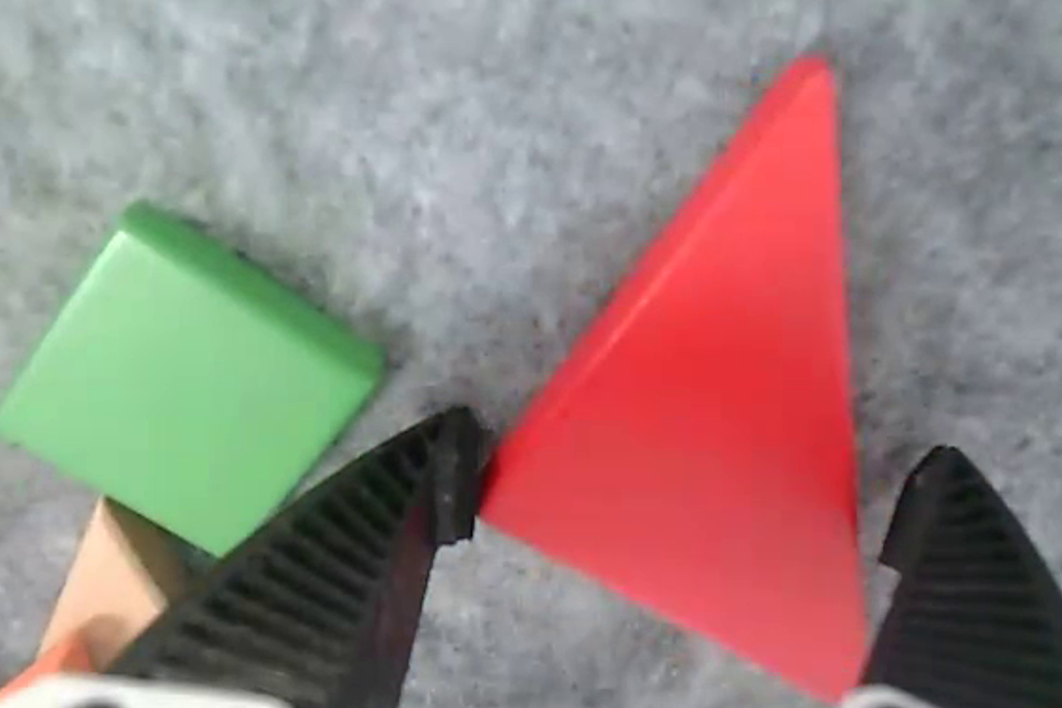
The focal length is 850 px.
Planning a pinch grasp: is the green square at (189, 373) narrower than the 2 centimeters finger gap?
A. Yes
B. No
B.
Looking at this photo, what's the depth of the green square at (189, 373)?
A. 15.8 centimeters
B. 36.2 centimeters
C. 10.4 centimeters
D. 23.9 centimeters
C.
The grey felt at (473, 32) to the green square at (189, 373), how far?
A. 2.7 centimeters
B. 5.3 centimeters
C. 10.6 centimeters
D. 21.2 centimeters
B.
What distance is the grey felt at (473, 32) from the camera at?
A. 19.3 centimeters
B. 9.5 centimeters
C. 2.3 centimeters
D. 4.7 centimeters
B.
